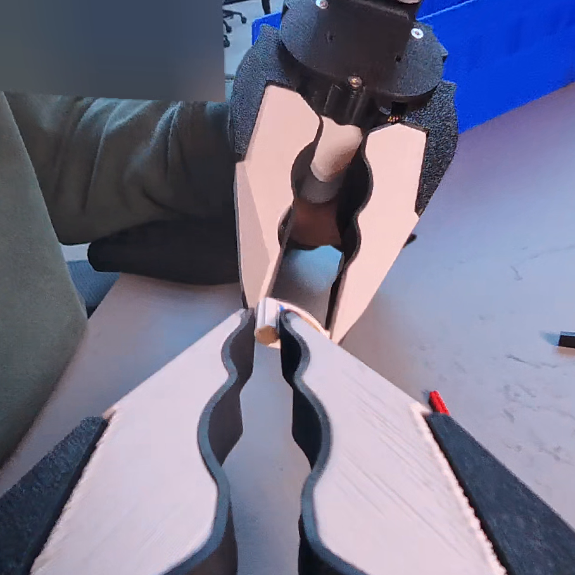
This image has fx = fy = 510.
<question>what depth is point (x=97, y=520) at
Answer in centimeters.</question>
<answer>6.9 cm.</answer>
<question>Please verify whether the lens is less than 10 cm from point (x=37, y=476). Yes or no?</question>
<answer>Yes.</answer>
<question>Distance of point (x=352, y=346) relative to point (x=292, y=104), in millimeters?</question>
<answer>125 mm.</answer>
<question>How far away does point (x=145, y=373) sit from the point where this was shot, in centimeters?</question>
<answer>28.9 cm.</answer>
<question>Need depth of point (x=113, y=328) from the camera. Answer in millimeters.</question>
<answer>334 mm.</answer>
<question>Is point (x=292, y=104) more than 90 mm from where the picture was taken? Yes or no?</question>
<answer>Yes.</answer>
